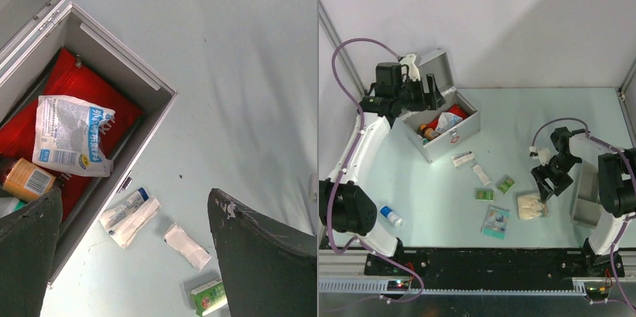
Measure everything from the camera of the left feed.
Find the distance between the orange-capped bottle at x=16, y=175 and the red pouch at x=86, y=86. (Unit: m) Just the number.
0.139
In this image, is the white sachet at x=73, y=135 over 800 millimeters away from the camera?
No.
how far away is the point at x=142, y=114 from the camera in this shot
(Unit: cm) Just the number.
40.9
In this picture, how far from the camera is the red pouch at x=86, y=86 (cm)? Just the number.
35.8
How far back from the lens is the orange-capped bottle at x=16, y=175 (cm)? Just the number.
31.3
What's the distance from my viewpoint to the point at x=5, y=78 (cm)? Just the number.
26.5
